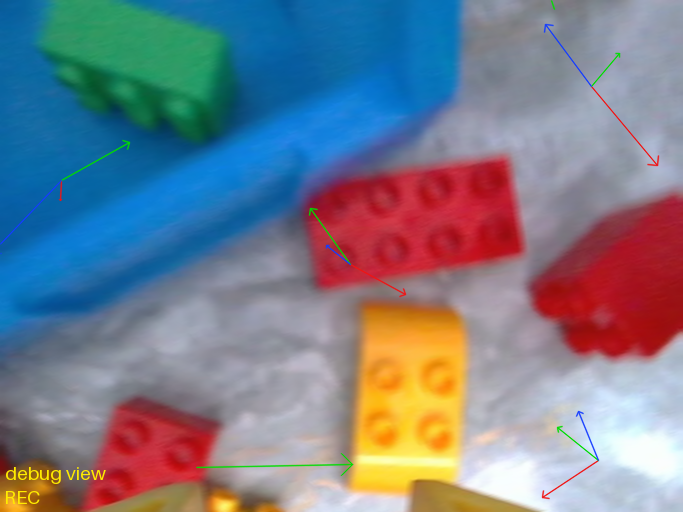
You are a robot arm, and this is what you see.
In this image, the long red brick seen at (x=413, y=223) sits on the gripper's right.
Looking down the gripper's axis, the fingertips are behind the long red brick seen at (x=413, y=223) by 84 millimetres.
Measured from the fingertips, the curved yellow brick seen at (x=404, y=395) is 70 millimetres away.
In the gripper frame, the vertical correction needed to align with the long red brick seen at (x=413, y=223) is 30 millimetres up.
